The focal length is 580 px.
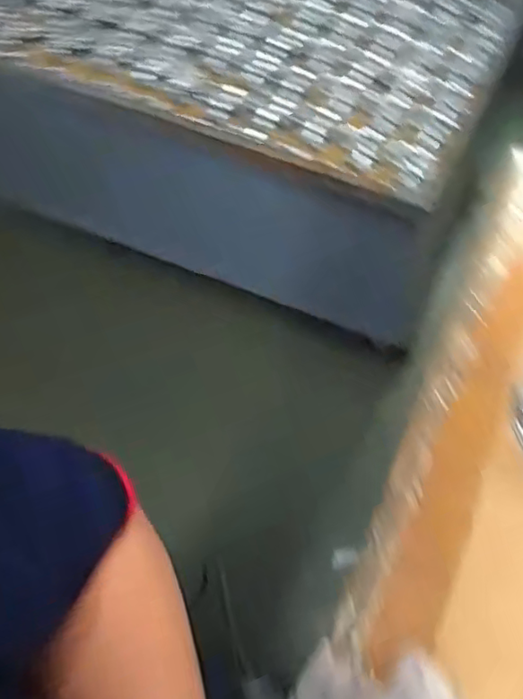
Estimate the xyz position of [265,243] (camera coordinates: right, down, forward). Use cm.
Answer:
(2.4, -24.8, 130.8)

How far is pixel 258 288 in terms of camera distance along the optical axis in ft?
4.595

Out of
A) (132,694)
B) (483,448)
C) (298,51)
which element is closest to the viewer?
(132,694)

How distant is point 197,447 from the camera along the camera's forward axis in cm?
156.1

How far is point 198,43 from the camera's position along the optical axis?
3.848ft

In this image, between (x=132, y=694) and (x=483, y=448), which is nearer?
(x=132, y=694)

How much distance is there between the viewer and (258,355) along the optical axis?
1488mm

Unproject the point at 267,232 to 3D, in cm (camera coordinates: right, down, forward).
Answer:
(2.7, -26.6, 127.6)

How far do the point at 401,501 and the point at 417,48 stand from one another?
98.3cm

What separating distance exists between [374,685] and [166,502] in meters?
1.171

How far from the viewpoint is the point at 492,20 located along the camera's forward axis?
1095 mm

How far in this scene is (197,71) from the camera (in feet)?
3.790

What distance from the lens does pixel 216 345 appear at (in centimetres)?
151.2

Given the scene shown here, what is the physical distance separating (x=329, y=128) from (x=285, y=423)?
2.472 feet

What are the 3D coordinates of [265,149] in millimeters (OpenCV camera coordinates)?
(16, -378, 1067)

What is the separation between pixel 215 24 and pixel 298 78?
25.8cm

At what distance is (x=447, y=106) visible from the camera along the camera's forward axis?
1082 millimetres

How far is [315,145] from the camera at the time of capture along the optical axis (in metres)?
1.045

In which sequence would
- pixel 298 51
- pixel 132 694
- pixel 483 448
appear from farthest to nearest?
pixel 298 51
pixel 483 448
pixel 132 694

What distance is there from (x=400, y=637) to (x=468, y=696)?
6.2cm

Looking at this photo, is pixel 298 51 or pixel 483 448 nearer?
pixel 483 448

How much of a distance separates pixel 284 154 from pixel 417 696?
878mm
